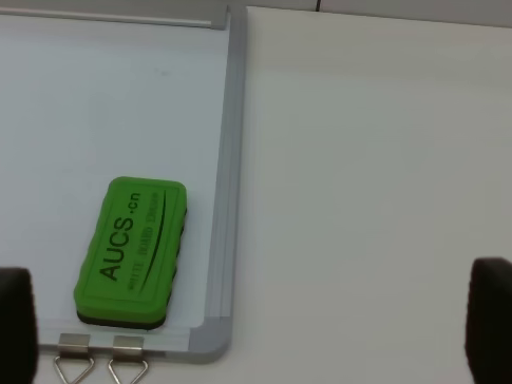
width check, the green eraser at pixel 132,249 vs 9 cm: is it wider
no
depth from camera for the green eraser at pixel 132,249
425 mm.
